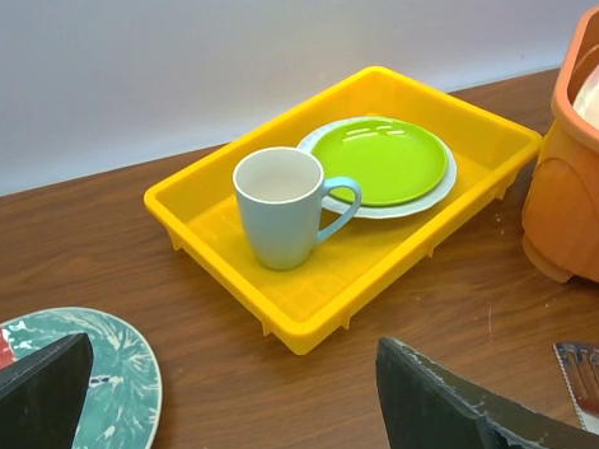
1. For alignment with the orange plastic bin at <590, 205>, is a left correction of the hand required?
no
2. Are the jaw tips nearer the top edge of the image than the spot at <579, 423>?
yes
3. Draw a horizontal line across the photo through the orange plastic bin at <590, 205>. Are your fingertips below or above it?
below
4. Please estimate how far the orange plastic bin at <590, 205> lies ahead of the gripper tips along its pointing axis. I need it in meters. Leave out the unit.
0.219
